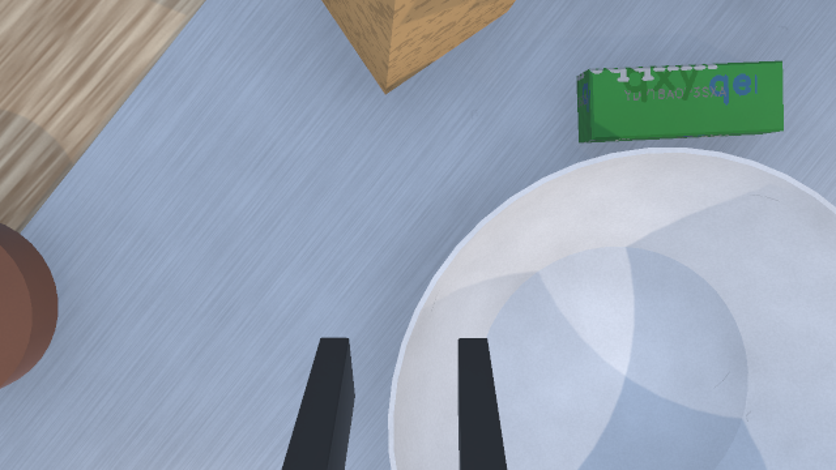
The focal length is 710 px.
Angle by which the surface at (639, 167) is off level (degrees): 64
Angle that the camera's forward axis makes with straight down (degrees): 5
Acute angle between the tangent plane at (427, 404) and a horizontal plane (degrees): 53
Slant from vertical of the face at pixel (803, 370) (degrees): 41
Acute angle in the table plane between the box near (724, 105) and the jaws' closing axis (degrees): 3
